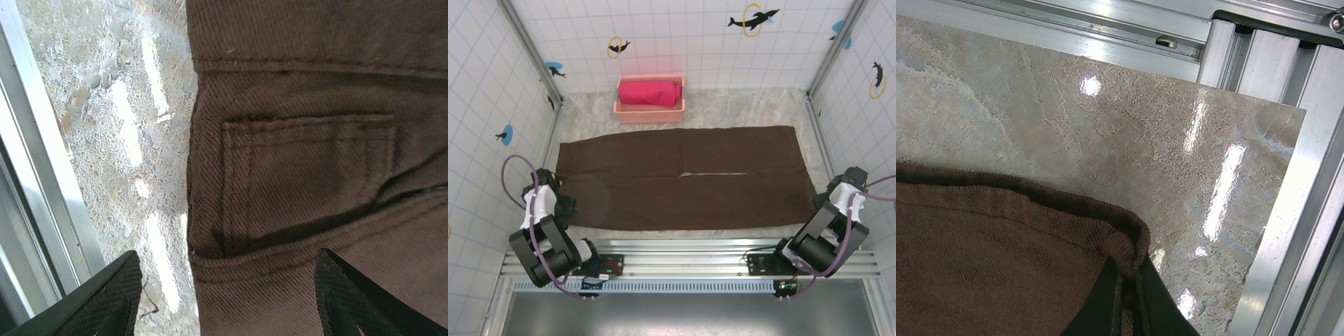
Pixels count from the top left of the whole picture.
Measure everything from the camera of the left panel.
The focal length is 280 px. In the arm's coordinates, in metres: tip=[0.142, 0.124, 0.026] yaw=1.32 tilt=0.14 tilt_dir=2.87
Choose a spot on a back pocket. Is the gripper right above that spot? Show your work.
Back pocket: pixel (308, 175)
Where the gripper would land: (227, 238)
Error right in the image ≈ 0.033 m
Error up in the image ≈ 0.024 m
Image right, in the arm's axes = (cos(yaw), sin(yaw)) = (cos(1.32), sin(1.32)) = (0.248, 0.969)
Image up, in the arm's axes = (-sin(yaw), cos(yaw)) = (-0.969, 0.248)
Move = error right × image right + error up × image up = 0.033 × (0.248, 0.969) + 0.024 × (-0.969, 0.248) = (-0.015, 0.038) m
New position = tip + move = (0.142, 0.124) + (-0.015, 0.038) = (0.127, 0.162) m
Length of the move = √((-0.015)² + 0.038²) = 0.041 m
Lined up (within 0.02 m)? 0.041 ≥ 0.02, so no
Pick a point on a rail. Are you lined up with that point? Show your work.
Rail: pixel (42, 182)
Where the gripper would land: (227, 238)
Error right in the image ≈ -0.077 m
Error up in the image ≈ 0.022 m
Image right, in the arm's axes = (cos(yaw), sin(yaw)) = (cos(1.32), sin(1.32)) = (0.248, 0.969)
Image up, in the arm's axes = (-sin(yaw), cos(yaw)) = (-0.969, 0.248)
Move = error right × image right + error up × image up = -0.077 × (0.248, 0.969) + 0.022 × (-0.969, 0.248) = (-0.040, -0.069) m
New position = tip + move = (0.142, 0.124) + (-0.040, -0.069) = (0.102, 0.055) m
Length of the move = √((-0.040)² + (-0.069)²) = 0.080 m
Lined up (within 0.02 m)? 0.080 ≥ 0.02, so no
